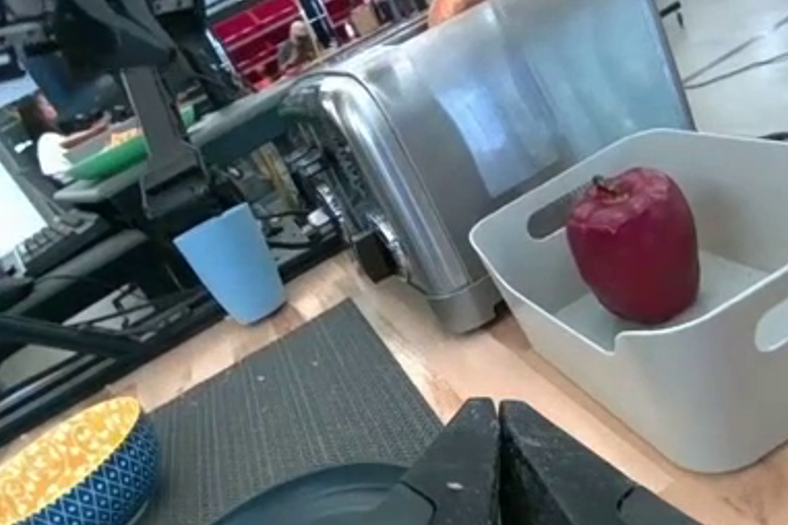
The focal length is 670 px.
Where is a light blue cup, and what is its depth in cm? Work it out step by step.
Position in the image: (222, 246)
Endpoints: (209, 219), (259, 319)
Apparent size = √((259 - 209)² + (319 - 219)²) = 112 px
Physical size ≈ 11.0 cm
Depth = focal length · physical size / apparent size = 670 · 11.0 / 112 = 65.8 cm
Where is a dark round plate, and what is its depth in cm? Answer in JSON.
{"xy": [294, 519], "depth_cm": 34.4}
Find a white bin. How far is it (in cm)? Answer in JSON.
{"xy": [718, 381], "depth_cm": 24.3}
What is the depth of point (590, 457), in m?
0.082
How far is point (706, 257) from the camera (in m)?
0.404
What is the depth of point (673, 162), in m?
0.392
